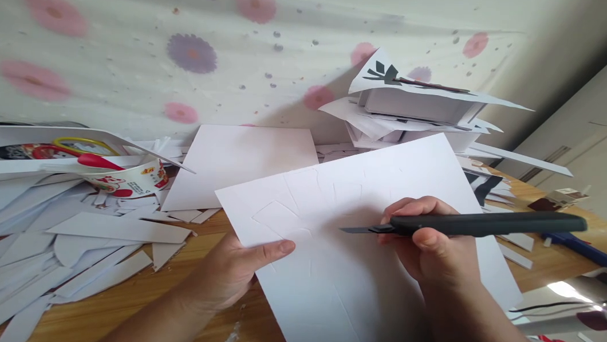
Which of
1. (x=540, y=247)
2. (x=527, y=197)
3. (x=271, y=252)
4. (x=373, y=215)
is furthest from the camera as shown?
(x=527, y=197)

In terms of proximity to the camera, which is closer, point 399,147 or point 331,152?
point 399,147

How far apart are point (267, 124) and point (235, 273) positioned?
20.59 inches

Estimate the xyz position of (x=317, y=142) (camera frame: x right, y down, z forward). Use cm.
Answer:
(5.4, -13.4, 62.9)

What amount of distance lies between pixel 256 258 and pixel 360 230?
98 millimetres

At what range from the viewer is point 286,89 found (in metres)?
0.509

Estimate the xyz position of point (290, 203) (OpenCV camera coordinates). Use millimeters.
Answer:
(-12, 47, 195)

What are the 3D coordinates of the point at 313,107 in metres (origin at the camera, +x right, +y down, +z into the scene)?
(0.036, -0.261, 0.548)

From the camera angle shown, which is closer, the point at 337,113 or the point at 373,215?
the point at 373,215

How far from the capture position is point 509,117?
0.639 m

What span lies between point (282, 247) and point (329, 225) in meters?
0.056

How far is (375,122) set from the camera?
32.0cm

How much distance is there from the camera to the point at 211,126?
559mm

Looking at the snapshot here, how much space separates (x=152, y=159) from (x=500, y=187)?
2.888 ft

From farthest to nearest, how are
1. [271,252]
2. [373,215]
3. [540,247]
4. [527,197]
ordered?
[527,197]
[540,247]
[373,215]
[271,252]

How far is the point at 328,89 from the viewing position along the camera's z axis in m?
0.517

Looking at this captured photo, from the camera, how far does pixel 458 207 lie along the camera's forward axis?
222mm

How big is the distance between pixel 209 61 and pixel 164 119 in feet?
0.785

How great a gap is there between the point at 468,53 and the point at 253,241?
2.755 ft

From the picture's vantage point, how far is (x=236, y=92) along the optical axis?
0.504 metres

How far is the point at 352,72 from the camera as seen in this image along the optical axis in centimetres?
48.5

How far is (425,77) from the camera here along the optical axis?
0.516 meters

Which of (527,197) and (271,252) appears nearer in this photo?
(271,252)
